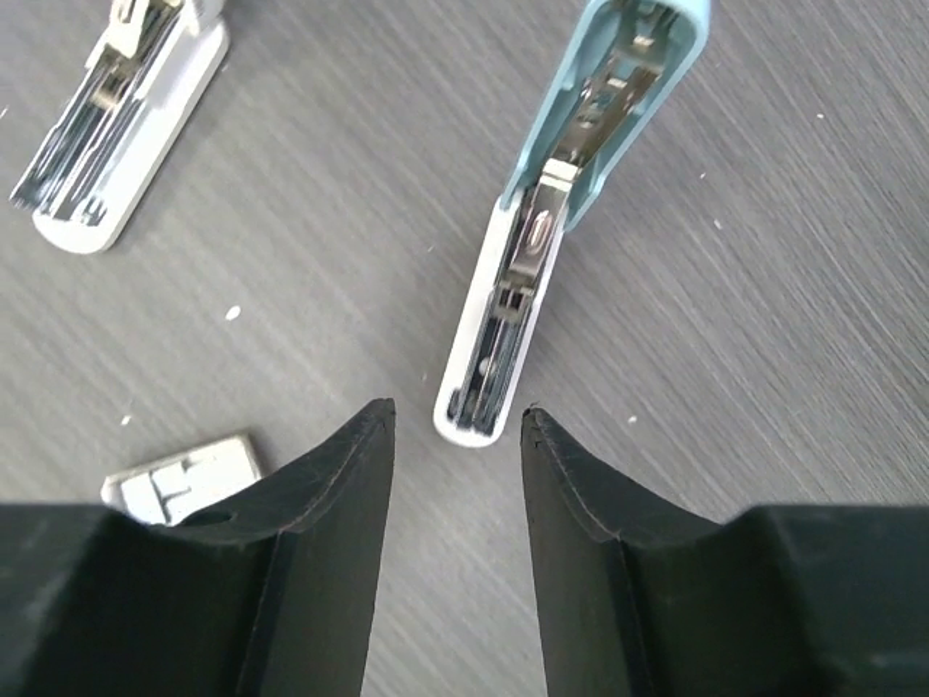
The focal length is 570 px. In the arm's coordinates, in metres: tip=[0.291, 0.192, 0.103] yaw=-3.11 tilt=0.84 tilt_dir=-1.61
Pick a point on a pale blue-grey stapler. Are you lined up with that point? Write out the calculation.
Pale blue-grey stapler: pixel (630, 51)
Spot straight below the gripper: (444, 384)
Error right in the picture ~ 0.039 m
Error up in the picture ~ 0.088 m
Picture right, in the arm's axes = (cos(yaw), sin(yaw)) = (cos(-3.11), sin(-3.11)) = (-1.000, -0.032)
Picture up, in the arm's axes = (-sin(yaw), cos(yaw)) = (0.032, -1.000)
Move = error right * picture right + error up * picture up = 0.039 * (-1.000, -0.032) + 0.088 * (0.032, -1.000) = (-0.036, -0.089) m
Goal = tip + move = (0.291, 0.192) + (-0.036, -0.089) = (0.255, 0.103) m
Length of the move = sqrt((-0.036)**2 + (-0.089)**2) = 0.096 m
Lined up (within 0.02 m)? 0.096 >= 0.02, so no
